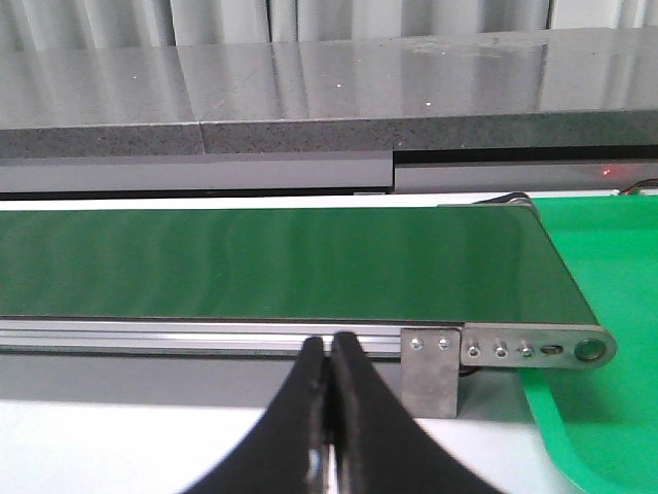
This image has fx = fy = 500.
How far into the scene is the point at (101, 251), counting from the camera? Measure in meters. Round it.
0.38m
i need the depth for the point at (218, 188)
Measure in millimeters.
619mm
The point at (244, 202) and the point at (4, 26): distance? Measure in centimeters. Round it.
84cm
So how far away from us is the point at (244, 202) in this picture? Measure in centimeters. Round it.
61cm
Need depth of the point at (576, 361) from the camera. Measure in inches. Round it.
11in
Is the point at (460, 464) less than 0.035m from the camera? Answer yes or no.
No
